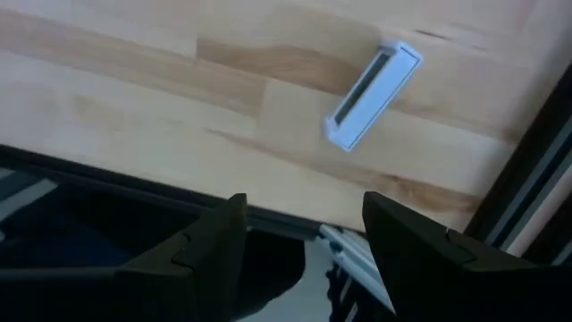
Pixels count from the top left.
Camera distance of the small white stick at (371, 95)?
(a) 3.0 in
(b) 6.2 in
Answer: b
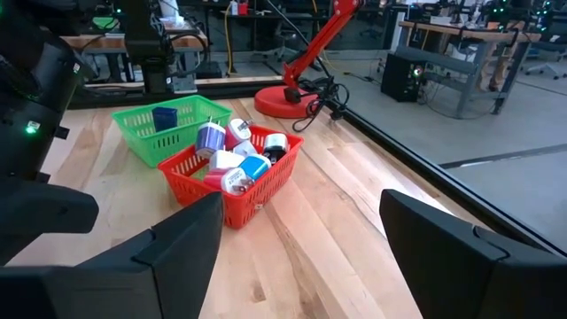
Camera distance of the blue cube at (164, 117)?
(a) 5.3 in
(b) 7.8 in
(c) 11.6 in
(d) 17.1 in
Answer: d
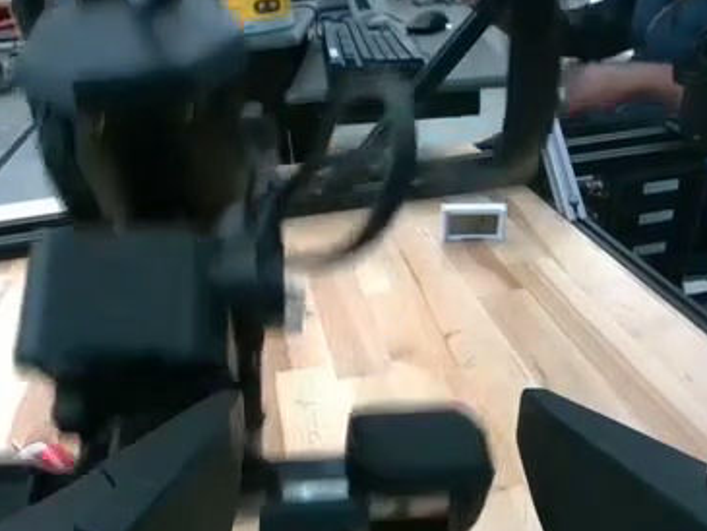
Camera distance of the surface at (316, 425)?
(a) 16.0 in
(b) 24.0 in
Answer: a
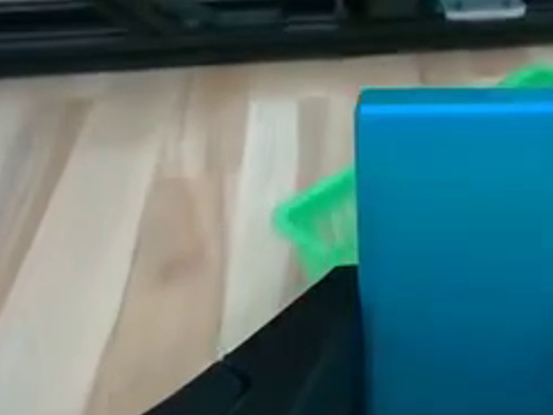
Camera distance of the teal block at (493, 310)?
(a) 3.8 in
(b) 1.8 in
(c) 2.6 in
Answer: a
